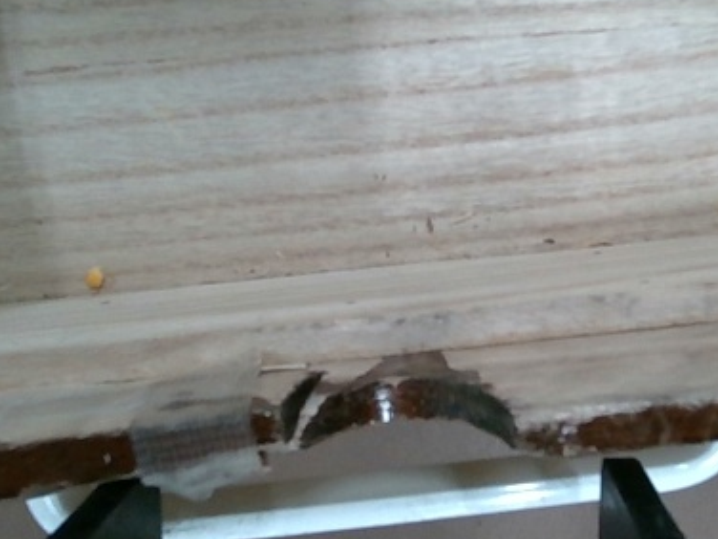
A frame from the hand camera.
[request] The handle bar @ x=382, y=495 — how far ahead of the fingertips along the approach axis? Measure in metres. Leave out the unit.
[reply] 0.022
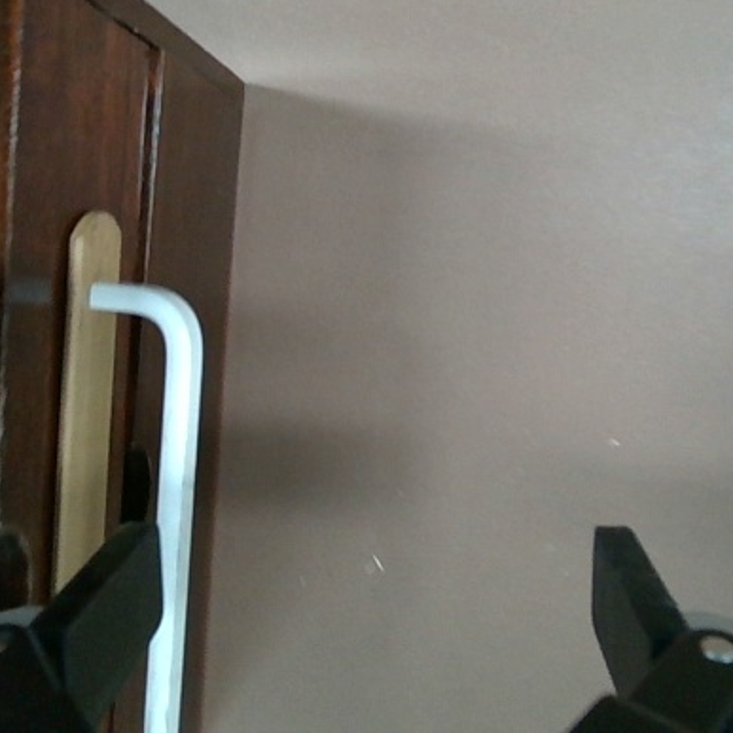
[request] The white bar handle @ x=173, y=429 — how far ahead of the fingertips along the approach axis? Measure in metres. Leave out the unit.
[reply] 0.052
